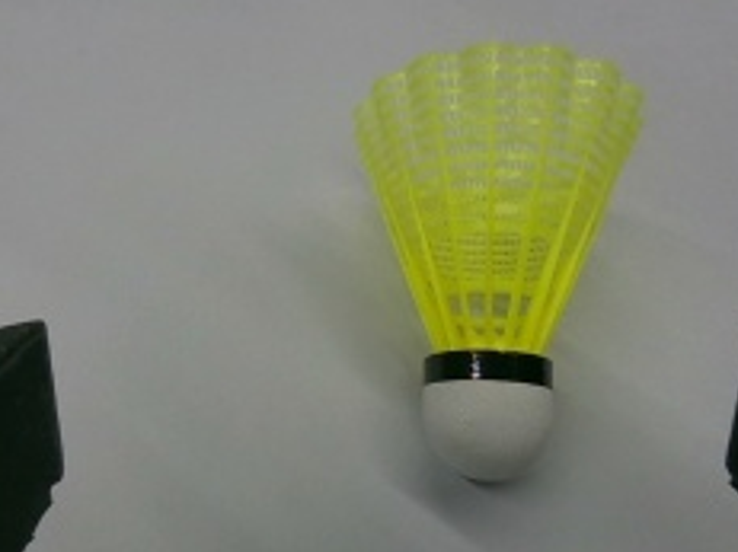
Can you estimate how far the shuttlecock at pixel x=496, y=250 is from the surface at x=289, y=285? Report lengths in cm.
roughly 5.9 cm
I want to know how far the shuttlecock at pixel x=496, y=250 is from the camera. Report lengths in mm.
About 138 mm.
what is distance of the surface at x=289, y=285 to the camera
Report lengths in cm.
Somewhere near 17.6 cm.
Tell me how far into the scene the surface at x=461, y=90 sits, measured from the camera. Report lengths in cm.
Estimated at 14.0 cm.
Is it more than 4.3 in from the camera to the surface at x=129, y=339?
yes
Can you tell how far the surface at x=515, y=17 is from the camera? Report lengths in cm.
Looks like 24.4 cm.
